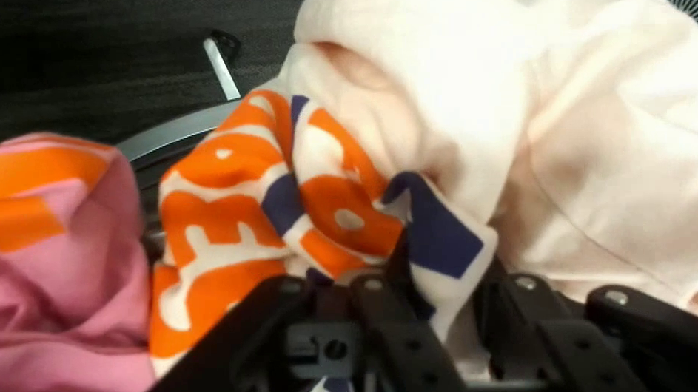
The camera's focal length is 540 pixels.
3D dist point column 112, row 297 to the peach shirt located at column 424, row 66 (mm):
110
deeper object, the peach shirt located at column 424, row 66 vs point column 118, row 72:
point column 118, row 72
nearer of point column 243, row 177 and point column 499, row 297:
point column 499, row 297
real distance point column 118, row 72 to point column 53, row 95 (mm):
151
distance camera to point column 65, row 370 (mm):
142
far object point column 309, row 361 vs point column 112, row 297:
point column 112, row 297
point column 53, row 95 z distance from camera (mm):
1159
